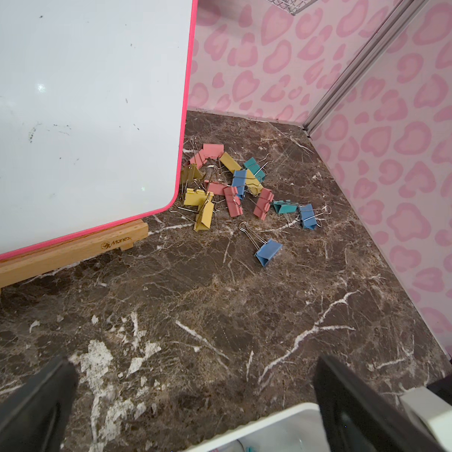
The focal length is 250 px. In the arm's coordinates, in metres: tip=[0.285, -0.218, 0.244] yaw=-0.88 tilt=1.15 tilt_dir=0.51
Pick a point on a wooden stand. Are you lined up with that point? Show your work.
Wooden stand: at (45, 263)
Going straight down, the gripper lands at: (115, 406)
Offset right in the picture ≈ -0.098 m
Offset up in the picture ≈ 0.108 m
Picture right, in the arm's axes = (cos(yaw), sin(yaw)) = (cos(-0.88), sin(-0.88)) = (0.637, -0.771)
Picture up, in the arm's axes = (-sin(yaw), cos(yaw)) = (0.771, 0.637)
Move = offset right × picture right + offset up × picture up = -0.098 × (0.637, -0.771) + 0.108 × (0.771, 0.637) = (0.021, 0.144) m
Target = tip + move = (0.285, -0.218) + (0.021, 0.144) = (0.306, -0.074) m
Distance to move = √(0.021² + 0.144²) = 0.146 m
Lined up (within 0.02 m)? 0.146 ≥ 0.02, so no
